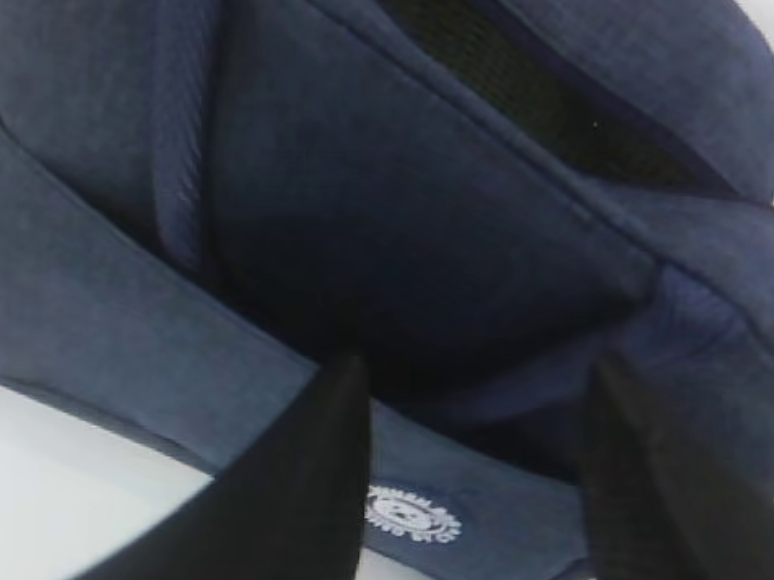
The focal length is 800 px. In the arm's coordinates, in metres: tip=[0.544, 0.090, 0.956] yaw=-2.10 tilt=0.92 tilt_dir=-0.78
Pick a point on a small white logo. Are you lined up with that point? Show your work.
Small white logo: at (399, 510)
Where the gripper would land if lowered vertically: (302, 541)
Gap right in the image ≈ 0.016 m
Gap up in the image ≈ 0.001 m
Image right, in the arm's axes = (cos(yaw), sin(yaw)) = (cos(-2.10), sin(-2.10)) = (-0.505, -0.863)
Image up, in the arm's axes = (-sin(yaw), cos(yaw)) = (0.863, -0.505)
Move = gap right × image right + gap up × image up = 0.016 × (-0.505, -0.863) + 0.001 × (0.863, -0.505) = (-0.007, -0.014) m
Target = tip + move = (0.544, 0.090) + (-0.007, -0.014) = (0.537, 0.076) m
Length of the move = √((-0.007)² + (-0.014)²) = 0.016 m
Lined up (within 0.02 m)? 0.016 < 0.02, so yes
